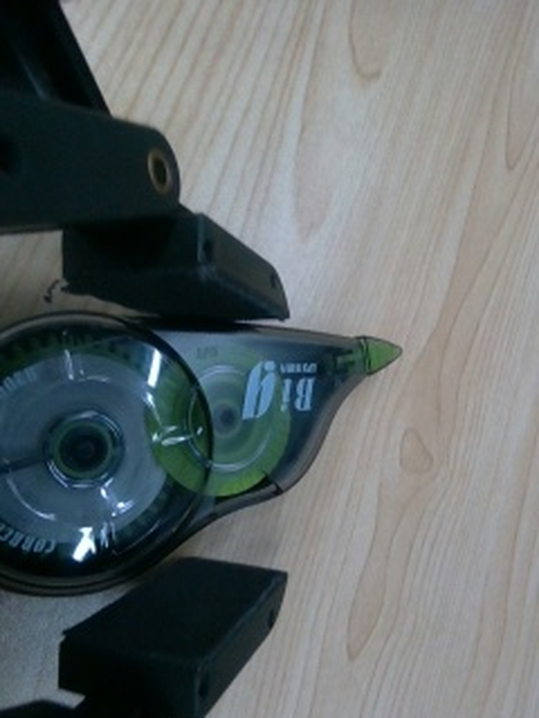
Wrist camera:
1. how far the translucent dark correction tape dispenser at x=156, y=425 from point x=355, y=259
about 7.4 cm
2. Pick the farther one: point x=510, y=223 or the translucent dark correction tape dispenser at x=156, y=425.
point x=510, y=223
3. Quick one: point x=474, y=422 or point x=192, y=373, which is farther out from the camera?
point x=474, y=422
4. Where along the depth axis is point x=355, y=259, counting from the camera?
about 13.4 cm
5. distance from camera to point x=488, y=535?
about 15.4 cm
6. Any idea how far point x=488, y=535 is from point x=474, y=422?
about 3.7 cm
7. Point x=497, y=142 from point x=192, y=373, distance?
about 14.0 cm
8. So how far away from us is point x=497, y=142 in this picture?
about 16.8 cm
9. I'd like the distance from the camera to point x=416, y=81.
about 15.0 cm
